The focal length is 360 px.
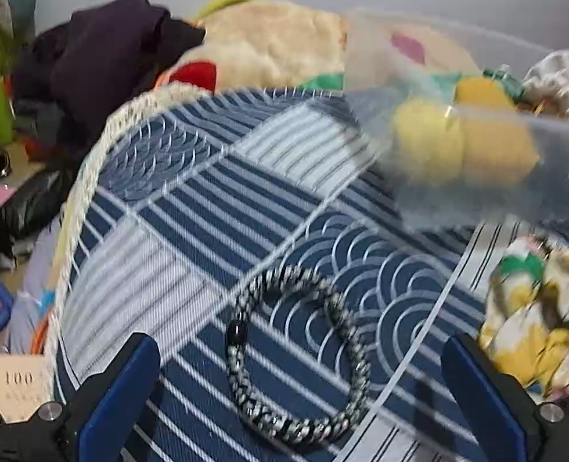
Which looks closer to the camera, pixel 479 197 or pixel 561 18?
pixel 479 197

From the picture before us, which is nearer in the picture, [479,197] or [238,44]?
[479,197]

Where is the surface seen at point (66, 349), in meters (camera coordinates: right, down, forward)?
(-0.100, 0.053, 0.135)

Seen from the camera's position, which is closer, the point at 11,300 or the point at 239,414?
the point at 239,414

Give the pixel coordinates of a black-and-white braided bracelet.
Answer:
(298,356)

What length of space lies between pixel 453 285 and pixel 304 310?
7.1 cm

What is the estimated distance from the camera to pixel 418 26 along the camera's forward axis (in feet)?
0.75

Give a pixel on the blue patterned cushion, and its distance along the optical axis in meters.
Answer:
(196, 211), 0.178 meters

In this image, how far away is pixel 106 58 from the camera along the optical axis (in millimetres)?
463

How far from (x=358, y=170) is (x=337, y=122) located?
5.4 cm

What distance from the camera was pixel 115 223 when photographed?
6.84 inches

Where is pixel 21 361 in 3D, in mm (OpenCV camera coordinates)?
(-227, 109, 229)

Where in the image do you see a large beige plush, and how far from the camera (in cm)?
(266, 37), 61.0 cm

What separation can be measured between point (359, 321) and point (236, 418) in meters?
0.06

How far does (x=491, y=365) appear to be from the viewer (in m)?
0.08

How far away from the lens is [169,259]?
15.7 centimetres

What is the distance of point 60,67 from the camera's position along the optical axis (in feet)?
1.51

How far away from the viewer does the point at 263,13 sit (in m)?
0.64

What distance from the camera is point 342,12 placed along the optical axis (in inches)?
51.31

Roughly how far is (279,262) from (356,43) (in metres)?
0.16
